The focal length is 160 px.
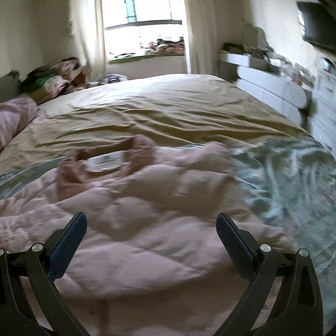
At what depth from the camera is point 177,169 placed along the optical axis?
24.6 cm

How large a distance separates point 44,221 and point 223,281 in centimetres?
27.0

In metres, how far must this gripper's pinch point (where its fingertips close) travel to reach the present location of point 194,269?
0.081

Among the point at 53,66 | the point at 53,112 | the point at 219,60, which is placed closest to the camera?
the point at 53,112

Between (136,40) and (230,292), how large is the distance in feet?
10.820

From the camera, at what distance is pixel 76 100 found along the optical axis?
37.80 inches

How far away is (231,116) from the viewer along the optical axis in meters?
0.518

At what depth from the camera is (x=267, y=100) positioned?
1.252 meters

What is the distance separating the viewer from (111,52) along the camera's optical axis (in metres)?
2.174

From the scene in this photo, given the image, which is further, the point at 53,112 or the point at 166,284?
the point at 53,112

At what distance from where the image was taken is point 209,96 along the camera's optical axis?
69.8 centimetres

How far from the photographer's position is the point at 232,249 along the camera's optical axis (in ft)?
0.273

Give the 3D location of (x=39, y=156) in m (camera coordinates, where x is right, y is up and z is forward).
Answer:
(-0.447, 0.042, 0.417)

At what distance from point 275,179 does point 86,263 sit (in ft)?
1.180

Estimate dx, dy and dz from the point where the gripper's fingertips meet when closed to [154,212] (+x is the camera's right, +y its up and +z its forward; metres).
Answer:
(-0.005, -0.021, 0.078)

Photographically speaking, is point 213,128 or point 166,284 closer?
point 166,284

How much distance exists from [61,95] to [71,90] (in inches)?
5.74

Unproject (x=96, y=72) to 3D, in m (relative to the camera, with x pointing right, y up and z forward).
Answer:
(-1.001, 1.402, 1.826)

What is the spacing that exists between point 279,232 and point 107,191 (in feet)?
0.863

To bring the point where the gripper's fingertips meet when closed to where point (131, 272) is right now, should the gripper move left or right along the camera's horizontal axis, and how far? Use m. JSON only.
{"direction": "left", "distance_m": 0.025}

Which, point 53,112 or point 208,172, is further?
point 53,112

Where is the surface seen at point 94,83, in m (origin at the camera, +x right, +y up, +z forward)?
(-0.970, 1.156, 1.744)

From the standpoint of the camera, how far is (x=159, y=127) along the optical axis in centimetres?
46.8

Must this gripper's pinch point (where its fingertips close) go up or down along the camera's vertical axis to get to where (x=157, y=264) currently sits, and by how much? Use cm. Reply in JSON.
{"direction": "down", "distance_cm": 6.8}

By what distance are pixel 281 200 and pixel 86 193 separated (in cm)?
34.2

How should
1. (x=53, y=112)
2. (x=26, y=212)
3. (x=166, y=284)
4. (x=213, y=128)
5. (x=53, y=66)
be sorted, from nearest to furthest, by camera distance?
(x=166, y=284), (x=26, y=212), (x=213, y=128), (x=53, y=112), (x=53, y=66)

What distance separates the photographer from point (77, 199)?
0.716 ft
